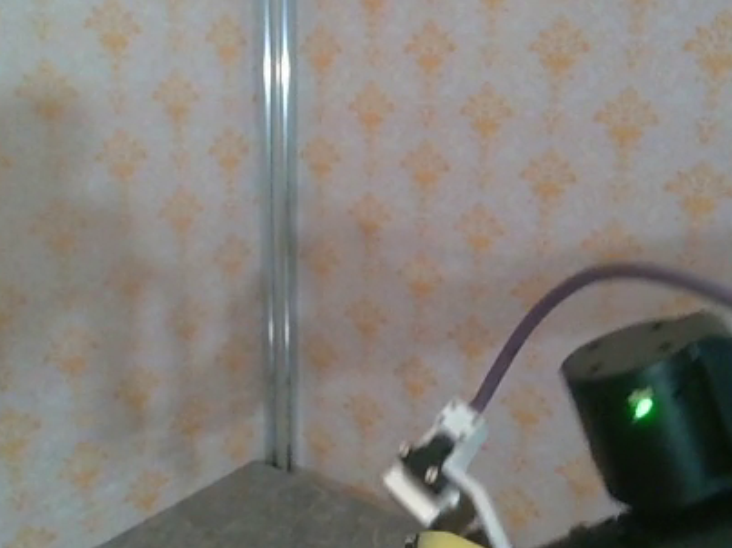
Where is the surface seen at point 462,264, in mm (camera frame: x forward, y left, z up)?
(779, -106, 10)

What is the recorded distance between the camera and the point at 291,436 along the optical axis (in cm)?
96.4

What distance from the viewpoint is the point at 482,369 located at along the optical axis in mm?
788

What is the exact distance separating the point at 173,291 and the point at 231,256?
0.299 feet

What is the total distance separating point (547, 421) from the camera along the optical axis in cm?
75.1

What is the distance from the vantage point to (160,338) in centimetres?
80.1

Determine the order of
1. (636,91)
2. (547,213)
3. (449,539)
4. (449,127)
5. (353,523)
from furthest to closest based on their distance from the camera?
1. (353,523)
2. (449,127)
3. (547,213)
4. (636,91)
5. (449,539)

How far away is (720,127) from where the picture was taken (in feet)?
1.994

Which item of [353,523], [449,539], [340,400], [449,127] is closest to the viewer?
[449,539]

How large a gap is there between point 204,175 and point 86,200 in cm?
14.9

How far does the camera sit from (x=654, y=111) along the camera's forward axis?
0.637 meters

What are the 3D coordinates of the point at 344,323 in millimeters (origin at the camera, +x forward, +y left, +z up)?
(891, 26, -63)

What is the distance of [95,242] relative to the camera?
2.353ft

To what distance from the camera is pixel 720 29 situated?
0.596 meters

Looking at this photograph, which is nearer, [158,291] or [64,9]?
[64,9]

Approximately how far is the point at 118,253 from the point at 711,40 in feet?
1.932

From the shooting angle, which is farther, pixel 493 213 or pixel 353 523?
pixel 353 523

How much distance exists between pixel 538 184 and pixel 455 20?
0.187 metres

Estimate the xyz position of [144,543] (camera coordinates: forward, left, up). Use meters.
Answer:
(0.769, 0.240, -0.293)

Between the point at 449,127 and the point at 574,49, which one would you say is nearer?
the point at 574,49

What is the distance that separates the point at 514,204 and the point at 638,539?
49.0 centimetres

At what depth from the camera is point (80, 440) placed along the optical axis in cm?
73.5

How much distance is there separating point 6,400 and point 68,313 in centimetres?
9.7
